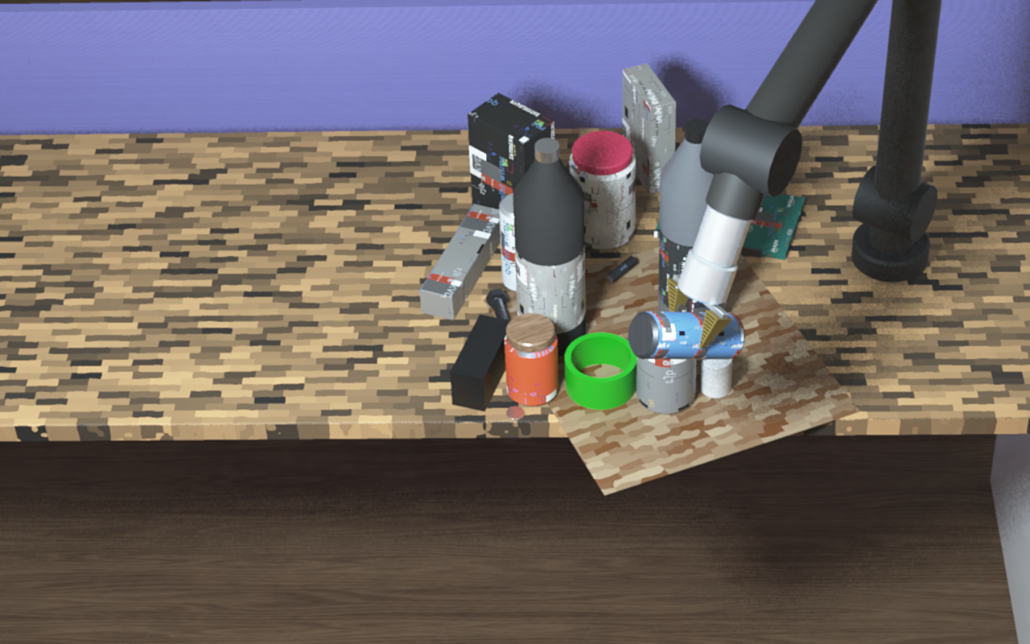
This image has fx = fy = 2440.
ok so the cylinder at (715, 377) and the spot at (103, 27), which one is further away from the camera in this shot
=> The spot at (103, 27).
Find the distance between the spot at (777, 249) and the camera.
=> 327 centimeters.
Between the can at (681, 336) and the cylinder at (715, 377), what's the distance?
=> 35 centimeters.
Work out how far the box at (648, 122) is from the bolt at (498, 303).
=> 34 centimeters.
